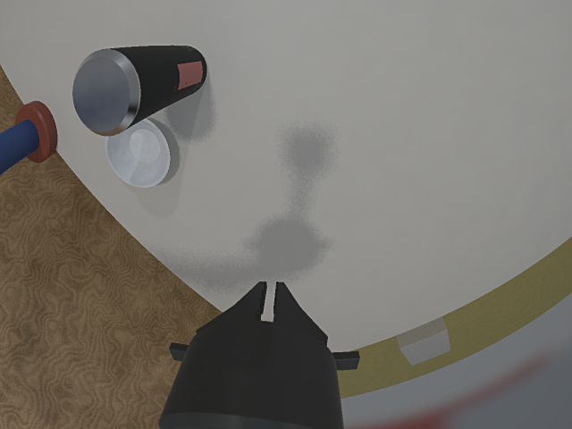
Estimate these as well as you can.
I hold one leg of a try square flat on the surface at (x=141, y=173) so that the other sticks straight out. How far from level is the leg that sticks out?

43°

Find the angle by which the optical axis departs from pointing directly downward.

35°

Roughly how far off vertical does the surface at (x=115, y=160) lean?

41°

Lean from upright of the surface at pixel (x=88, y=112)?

90°

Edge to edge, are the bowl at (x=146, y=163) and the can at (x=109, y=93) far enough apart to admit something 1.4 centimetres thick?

yep

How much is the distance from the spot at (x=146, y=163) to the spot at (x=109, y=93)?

17.8 centimetres

